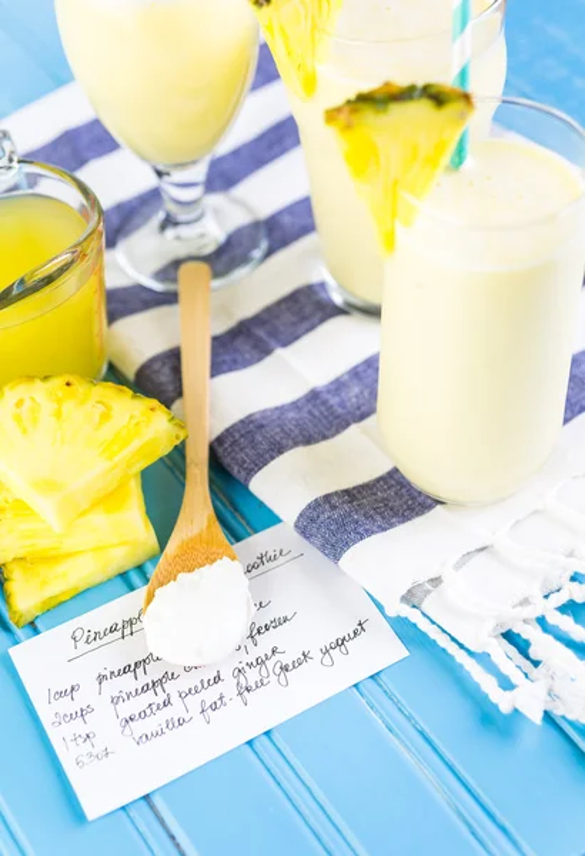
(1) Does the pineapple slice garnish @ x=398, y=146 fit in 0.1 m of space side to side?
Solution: yep
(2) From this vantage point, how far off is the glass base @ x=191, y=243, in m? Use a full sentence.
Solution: The glass base @ x=191, y=243 lies at roughly 0.784 m from the camera.
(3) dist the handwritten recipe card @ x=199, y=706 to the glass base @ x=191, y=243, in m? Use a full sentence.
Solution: A string stretched from the handwritten recipe card @ x=199, y=706 to the glass base @ x=191, y=243 would measure 0.248 m.
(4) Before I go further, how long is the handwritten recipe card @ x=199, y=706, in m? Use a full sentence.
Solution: The estimated length of the handwritten recipe card @ x=199, y=706 is 0.123 m.
